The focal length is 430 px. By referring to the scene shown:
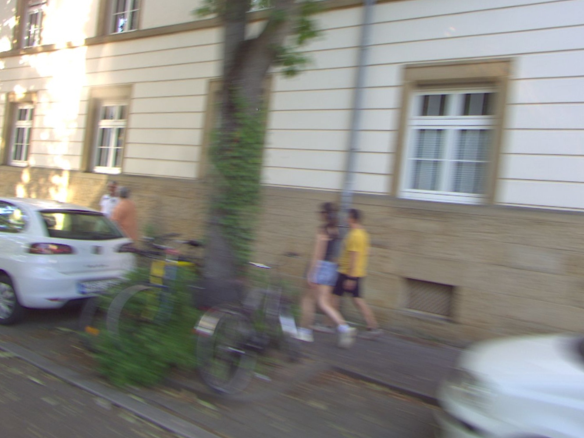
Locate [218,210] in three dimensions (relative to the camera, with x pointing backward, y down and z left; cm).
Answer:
(-447, -9, 75)

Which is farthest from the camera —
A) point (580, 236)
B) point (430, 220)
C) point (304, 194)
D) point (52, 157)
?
point (52, 157)

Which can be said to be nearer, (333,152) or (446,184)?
(446,184)

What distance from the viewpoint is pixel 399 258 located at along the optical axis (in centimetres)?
640

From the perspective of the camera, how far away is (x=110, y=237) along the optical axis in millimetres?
5758

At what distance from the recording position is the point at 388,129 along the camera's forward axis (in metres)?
6.69

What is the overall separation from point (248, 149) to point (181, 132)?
16.3 ft

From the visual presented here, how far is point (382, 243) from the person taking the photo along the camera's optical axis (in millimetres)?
6557

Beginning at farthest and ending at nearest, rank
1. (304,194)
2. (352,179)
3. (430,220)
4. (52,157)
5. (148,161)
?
(52,157) → (148,161) → (304,194) → (352,179) → (430,220)

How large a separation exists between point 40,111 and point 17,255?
318 inches

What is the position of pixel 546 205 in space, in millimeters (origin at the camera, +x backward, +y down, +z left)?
(-5570, -172, -3323)

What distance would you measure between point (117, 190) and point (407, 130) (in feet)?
20.3

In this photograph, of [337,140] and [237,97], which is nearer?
[237,97]

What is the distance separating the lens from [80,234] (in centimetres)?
544

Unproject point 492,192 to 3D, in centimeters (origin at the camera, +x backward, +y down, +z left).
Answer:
(-589, -35, -275)

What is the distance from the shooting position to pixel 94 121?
10616 millimetres

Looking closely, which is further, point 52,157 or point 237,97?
point 52,157

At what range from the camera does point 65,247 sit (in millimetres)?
5252

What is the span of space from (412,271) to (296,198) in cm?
228

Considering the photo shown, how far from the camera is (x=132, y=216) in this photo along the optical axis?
862 cm

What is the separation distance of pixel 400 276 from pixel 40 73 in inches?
428

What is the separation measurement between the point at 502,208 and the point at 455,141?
122 centimetres

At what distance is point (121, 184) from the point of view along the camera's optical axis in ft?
31.9
